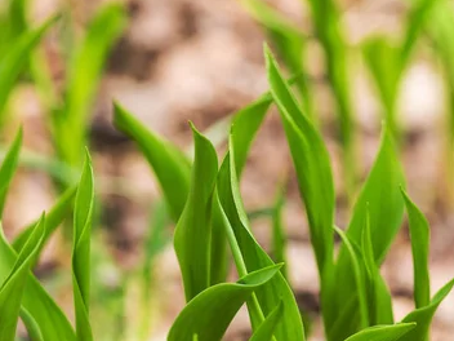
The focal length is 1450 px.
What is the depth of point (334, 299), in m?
0.469
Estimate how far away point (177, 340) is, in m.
0.444
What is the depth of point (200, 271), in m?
0.454
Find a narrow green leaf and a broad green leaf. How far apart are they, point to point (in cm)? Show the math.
Narrow green leaf: pixel (307, 165), depth ≈ 46.2 cm
Broad green leaf: pixel (267, 300), depth ≈ 44.1 cm
Difference in the image plane ≈ 4.4 cm
Depth difference = 46.2 - 44.1 = 2.1 cm
Straight-line distance = sqrt(difference in the image plane^2 + depth difference^2) = sqrt(4.4^2 + 2.1^2) = 4.9 cm
